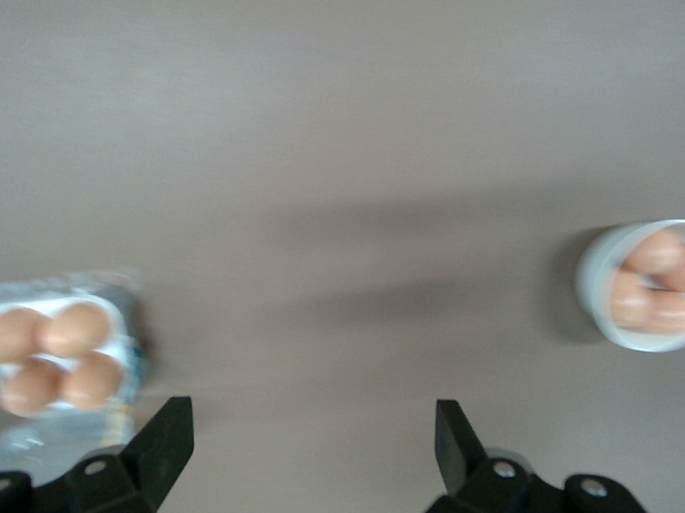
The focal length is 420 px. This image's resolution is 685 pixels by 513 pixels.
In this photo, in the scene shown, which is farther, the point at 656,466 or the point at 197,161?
the point at 656,466

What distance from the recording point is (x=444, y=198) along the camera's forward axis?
14.09 inches

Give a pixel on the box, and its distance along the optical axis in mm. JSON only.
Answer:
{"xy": [126, 320], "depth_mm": 348}

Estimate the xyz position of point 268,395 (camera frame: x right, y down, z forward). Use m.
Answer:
(-0.073, 0.131, 0.392)

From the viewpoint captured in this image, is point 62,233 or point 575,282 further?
point 575,282

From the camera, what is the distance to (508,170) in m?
0.36

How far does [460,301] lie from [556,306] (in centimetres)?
9.5

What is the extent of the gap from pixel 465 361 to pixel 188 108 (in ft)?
1.09

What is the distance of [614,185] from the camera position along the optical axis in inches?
14.52

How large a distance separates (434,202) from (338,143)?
0.10 metres

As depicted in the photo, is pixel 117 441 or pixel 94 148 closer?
pixel 94 148

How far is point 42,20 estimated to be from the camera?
11.68 inches

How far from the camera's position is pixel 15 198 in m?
0.33

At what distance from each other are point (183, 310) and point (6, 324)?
0.12m

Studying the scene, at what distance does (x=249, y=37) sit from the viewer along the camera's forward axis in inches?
12.27

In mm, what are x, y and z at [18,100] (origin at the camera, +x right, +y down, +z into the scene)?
(-245, -118, 309)

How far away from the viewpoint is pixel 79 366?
325 millimetres

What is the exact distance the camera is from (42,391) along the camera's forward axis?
322 millimetres
